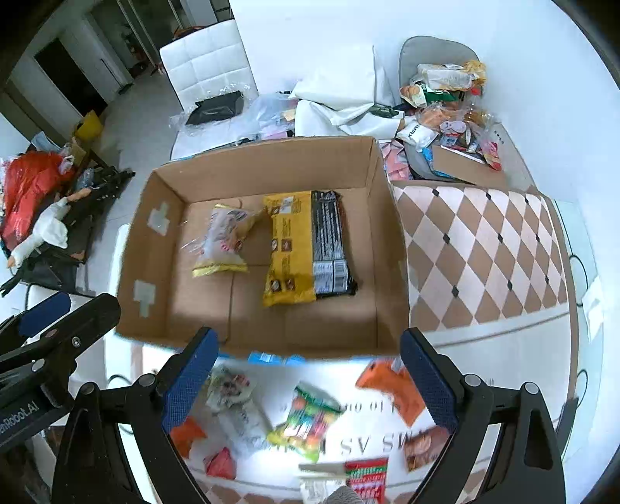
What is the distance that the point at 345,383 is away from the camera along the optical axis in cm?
28.1

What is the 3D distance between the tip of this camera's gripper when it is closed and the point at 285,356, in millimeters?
81

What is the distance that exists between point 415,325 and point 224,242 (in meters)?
0.27

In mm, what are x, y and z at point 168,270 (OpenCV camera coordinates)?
(-225, 12, 341)

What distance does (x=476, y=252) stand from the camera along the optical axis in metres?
0.31

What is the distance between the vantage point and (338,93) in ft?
2.23

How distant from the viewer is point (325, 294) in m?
0.29

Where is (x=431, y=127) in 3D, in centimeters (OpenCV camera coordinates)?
(42.8, -47.2, 65.7)

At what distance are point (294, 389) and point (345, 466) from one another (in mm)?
144

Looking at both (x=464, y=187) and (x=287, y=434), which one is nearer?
(x=287, y=434)

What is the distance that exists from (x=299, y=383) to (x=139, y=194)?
1.73m

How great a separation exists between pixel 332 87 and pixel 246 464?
102.3cm

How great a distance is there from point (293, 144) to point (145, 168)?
1800mm

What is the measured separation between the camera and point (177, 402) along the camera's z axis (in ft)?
0.21

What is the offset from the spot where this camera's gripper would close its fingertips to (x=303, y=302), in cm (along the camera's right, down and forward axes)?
(-0.7, 1.4, 18.0)

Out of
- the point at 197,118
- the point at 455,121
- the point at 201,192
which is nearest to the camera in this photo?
the point at 201,192

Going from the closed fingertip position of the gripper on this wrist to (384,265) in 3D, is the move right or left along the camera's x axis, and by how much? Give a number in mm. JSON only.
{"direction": "right", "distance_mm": 88}

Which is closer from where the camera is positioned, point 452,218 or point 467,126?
point 452,218

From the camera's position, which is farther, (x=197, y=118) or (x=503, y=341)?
(x=197, y=118)

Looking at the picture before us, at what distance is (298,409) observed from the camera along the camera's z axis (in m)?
0.26

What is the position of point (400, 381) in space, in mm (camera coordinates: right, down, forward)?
(113, 144, 252)

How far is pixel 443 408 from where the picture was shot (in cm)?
6.1

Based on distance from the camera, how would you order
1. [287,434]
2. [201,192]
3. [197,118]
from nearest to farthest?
1. [287,434]
2. [201,192]
3. [197,118]

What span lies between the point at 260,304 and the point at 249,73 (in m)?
1.07

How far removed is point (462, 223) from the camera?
0.33 meters

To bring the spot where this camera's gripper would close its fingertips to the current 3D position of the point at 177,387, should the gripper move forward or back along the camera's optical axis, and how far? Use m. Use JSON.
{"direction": "back", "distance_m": 0.062}

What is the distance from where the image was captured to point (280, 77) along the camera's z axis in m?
0.74
